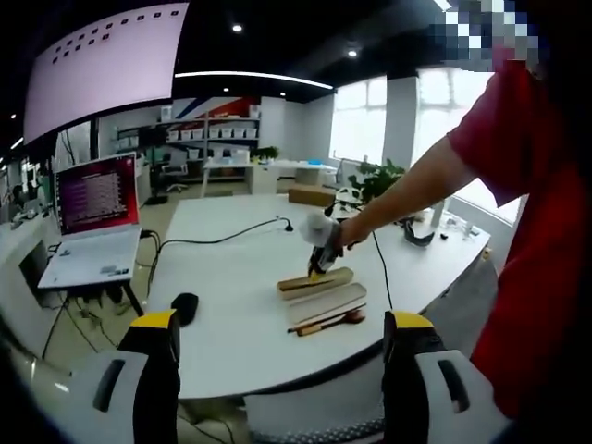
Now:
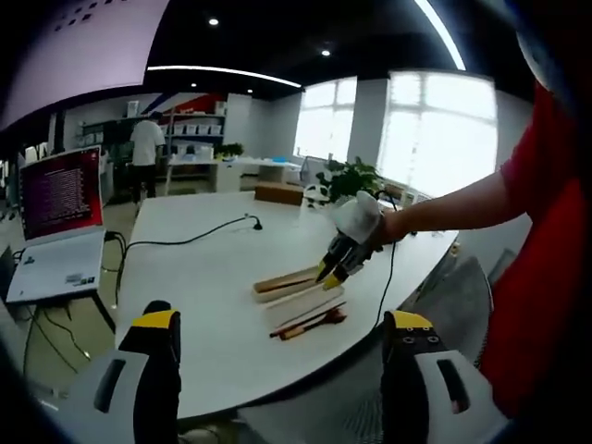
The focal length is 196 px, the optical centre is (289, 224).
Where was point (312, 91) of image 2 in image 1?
[343, 92]
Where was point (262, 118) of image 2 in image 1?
[296, 121]
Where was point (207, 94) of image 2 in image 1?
[241, 98]
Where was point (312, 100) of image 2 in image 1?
[344, 101]
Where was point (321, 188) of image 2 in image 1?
[353, 191]
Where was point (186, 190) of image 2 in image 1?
[223, 192]
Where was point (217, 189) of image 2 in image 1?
[253, 191]
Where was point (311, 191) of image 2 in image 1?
[343, 194]
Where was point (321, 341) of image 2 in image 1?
[336, 340]
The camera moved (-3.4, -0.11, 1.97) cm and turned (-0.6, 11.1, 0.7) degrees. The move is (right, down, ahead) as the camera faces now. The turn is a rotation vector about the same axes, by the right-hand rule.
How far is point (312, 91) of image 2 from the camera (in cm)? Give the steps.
Same point in image 1: (343, 92)
Lens distortion: too large to triangulate
Estimated depth: about 400.1 cm
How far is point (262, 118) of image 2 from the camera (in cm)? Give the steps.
Same point in image 1: (296, 121)
Lens distortion: too large to triangulate
Estimated depth: about 553.9 cm
